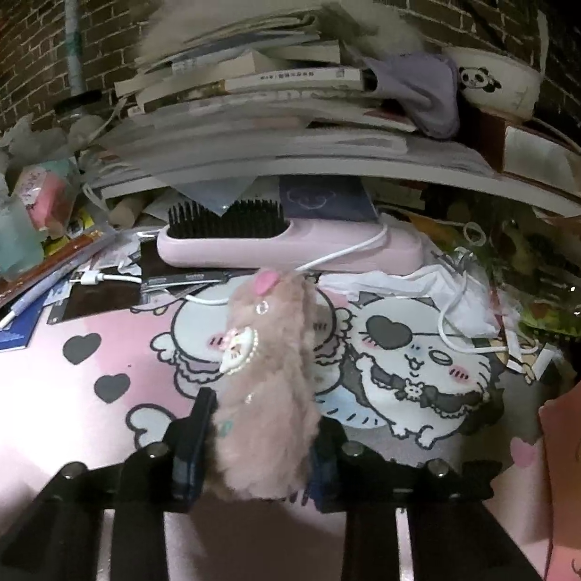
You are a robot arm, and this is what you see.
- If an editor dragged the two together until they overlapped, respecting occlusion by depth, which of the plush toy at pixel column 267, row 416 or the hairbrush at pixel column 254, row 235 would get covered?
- the hairbrush
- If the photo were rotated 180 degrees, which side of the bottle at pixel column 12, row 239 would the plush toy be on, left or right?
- left
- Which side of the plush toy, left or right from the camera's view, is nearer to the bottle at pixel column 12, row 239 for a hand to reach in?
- left
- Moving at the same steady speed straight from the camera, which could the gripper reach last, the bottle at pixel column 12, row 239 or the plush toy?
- the bottle
